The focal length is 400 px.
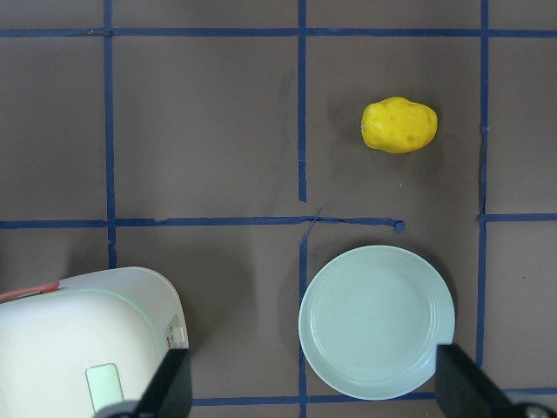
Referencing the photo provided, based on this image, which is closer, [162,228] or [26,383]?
[26,383]

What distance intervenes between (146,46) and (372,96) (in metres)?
0.288

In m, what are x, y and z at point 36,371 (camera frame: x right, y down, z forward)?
(-0.204, 0.136, 0.329)

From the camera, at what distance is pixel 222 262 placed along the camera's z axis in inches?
20.21

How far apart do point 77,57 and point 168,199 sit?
0.207 metres

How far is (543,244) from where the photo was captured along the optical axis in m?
0.525

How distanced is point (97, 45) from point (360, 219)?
393mm

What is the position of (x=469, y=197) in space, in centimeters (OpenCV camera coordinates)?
(24.0, -1.2, 51.9)

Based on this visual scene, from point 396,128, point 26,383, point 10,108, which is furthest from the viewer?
point 10,108

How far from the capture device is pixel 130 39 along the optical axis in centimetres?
49.6

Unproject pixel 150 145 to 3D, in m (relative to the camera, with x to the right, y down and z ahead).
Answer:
(-0.166, -0.076, 0.504)

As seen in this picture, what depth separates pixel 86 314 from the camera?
13.25 inches

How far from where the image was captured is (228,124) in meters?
0.505

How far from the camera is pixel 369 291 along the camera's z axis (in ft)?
1.675

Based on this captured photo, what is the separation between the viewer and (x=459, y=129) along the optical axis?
51.4cm

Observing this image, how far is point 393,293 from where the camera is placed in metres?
0.512

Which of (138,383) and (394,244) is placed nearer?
(138,383)

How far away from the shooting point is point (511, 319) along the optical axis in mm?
529

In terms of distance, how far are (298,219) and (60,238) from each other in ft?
0.992

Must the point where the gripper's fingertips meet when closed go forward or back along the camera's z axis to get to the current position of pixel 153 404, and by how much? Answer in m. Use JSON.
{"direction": "back", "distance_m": 0.049}

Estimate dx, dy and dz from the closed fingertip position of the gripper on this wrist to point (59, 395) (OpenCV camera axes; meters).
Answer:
(-0.196, 0.097, 0.171)

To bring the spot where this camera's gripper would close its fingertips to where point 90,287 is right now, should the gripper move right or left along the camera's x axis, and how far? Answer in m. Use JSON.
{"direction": "left", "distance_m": 0.185}

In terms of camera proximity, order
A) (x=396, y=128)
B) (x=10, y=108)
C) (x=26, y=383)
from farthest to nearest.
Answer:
(x=10, y=108), (x=396, y=128), (x=26, y=383)

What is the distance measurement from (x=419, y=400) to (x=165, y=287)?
1.185 ft

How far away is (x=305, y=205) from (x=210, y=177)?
0.125 meters

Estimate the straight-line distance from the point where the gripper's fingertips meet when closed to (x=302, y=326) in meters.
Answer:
0.353
